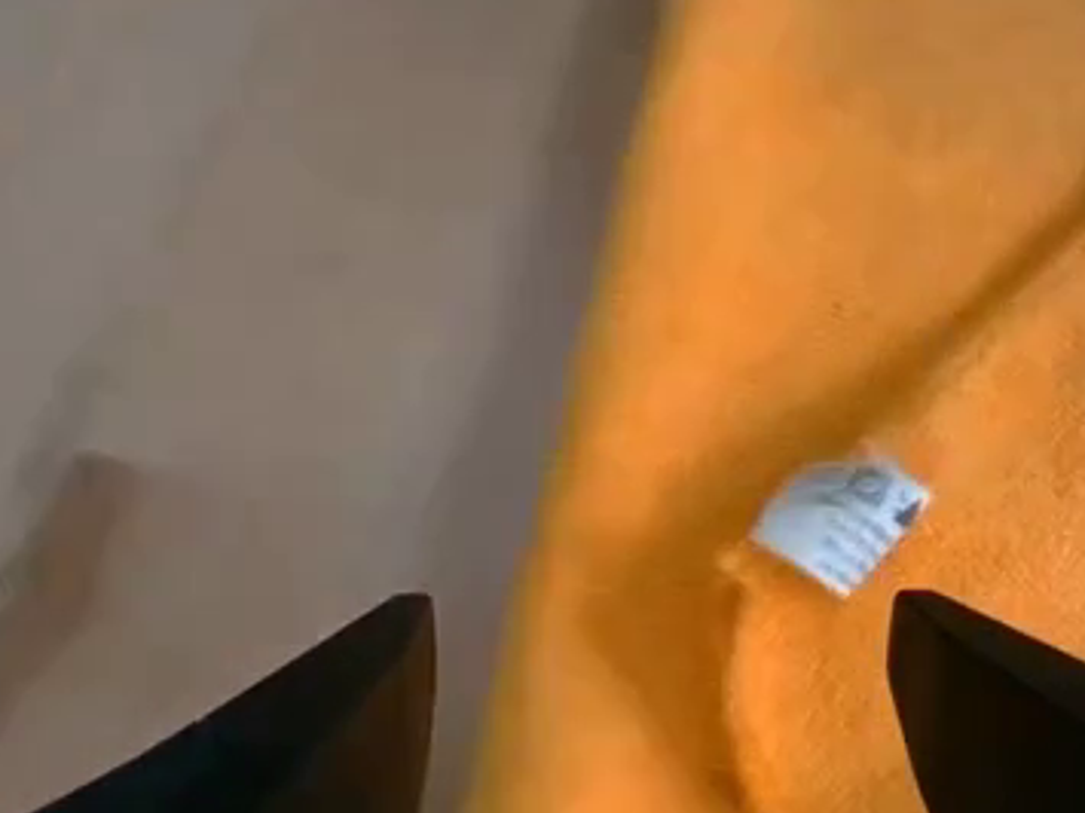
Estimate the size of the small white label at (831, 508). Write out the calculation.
Actual size ≈ 1.8 cm
Edges: (789, 482), (895, 549)
Size in pixels = sqrt((895 - 789)^2 + (549 - 482)^2) = 125 px
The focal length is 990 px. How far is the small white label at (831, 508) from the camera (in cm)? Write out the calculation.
Depth = focal length * actual size / size in pixels = 990 * 1.8 / 125 = 14.3 cm
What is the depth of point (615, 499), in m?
0.156
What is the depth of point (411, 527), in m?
0.155
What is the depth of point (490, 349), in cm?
16.6
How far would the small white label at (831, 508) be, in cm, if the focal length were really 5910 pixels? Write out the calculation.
Depth = focal length * actual size / size in pixels = 5910 * 1.8 / 125 = 85.1 cm
